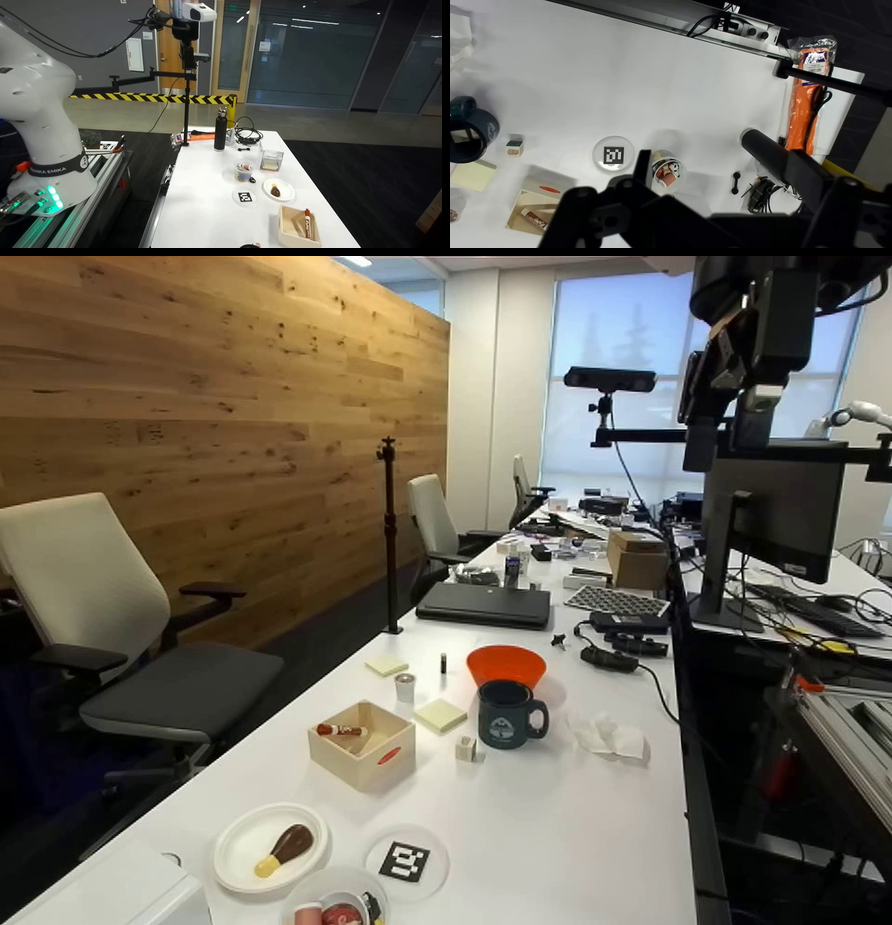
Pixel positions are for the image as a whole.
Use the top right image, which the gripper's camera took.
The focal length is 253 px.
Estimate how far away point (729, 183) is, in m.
0.86
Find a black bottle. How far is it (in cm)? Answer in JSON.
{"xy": [762, 151], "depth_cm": 69.2}
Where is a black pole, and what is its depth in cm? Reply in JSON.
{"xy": [823, 81], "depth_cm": 60.8}
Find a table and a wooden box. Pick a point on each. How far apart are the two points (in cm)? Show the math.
Table: at (623, 79), depth ≈ 65.4 cm
Wooden box: at (535, 188), depth ≈ 66.1 cm
Difference in the image plane ≈ 36.5 cm
Depth difference = 66.1 - 65.4 = 0.7 cm
Distance = √(difference in the image plane² + depth difference²) = √(36.5² + 0.7²) = 36.5 cm
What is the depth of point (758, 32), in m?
0.86
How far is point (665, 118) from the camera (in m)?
0.72
